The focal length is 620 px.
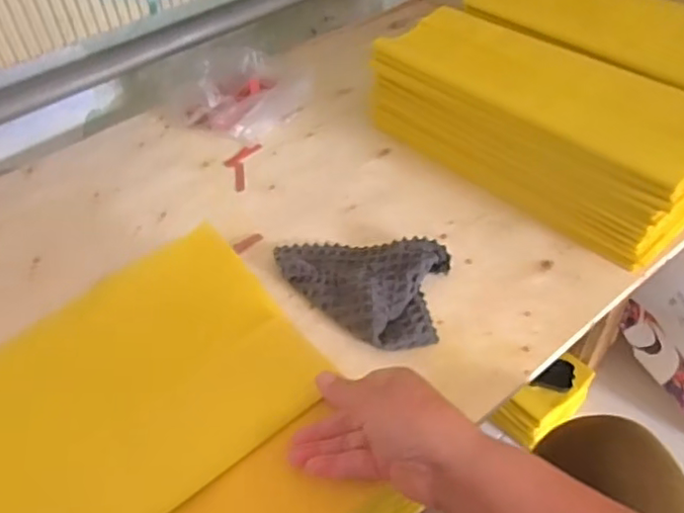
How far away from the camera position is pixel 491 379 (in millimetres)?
530

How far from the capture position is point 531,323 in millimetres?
570

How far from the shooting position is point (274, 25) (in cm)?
106.2

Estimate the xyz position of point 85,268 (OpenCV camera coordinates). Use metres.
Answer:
(-0.279, 0.013, 0.686)

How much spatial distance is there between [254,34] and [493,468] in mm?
912

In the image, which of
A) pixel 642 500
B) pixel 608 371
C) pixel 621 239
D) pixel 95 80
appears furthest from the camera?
pixel 608 371

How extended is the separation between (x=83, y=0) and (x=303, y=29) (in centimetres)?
42.9

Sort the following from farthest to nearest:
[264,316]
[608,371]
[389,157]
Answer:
[608,371]
[389,157]
[264,316]

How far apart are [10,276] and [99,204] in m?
0.127

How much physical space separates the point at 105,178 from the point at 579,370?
0.727 metres

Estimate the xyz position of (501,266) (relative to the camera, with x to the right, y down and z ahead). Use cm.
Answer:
(16.4, 1.0, 62.7)

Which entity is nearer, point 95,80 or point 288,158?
point 288,158

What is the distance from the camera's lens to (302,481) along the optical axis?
43.1 centimetres

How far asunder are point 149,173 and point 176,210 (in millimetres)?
88

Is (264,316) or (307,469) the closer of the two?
(307,469)

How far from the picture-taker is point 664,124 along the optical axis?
554 millimetres

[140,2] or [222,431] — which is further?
[140,2]

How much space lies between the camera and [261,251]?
660 millimetres

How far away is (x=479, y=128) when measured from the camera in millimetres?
657

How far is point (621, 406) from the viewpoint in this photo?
0.978 meters

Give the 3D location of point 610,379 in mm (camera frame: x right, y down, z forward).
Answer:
(438, 200, 988)

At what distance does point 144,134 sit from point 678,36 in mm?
661

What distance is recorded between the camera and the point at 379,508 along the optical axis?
434 mm
